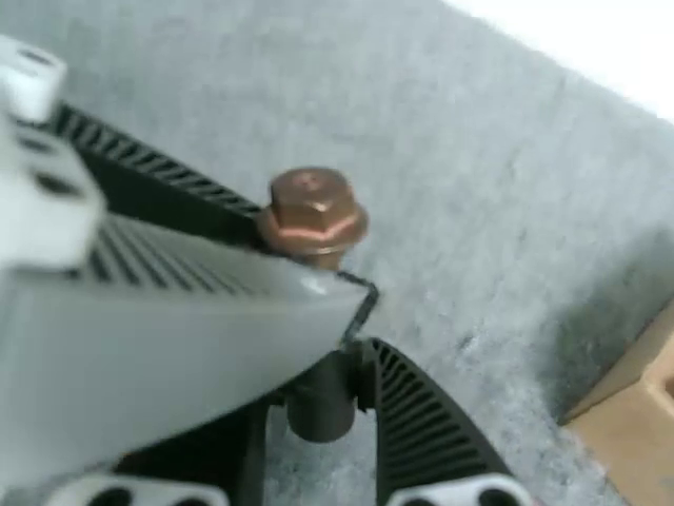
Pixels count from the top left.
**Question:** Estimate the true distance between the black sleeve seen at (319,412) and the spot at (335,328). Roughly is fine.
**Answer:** 24mm.

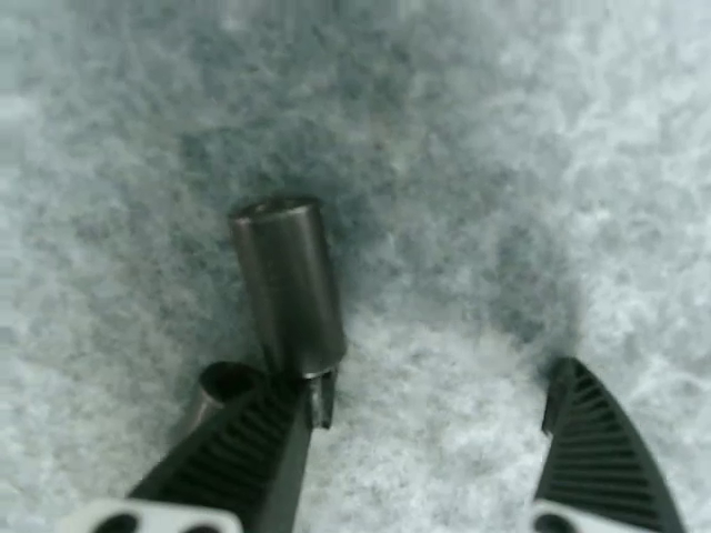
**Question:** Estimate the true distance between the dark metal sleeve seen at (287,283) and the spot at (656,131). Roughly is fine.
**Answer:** 73mm.

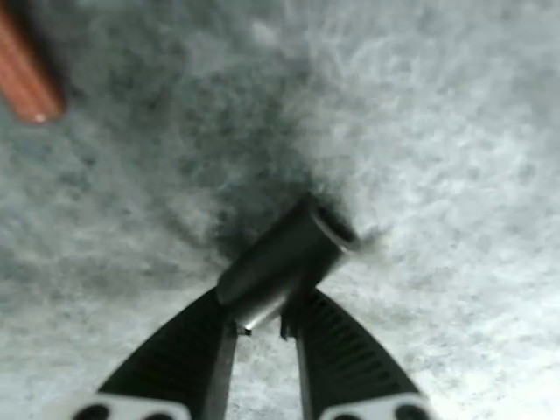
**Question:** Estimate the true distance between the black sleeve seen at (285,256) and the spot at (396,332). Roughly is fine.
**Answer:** 64mm.

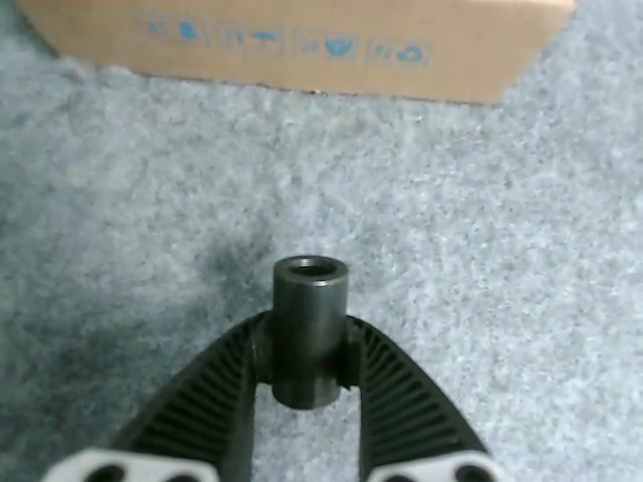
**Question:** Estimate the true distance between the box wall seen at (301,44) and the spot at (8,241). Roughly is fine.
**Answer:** 109mm.

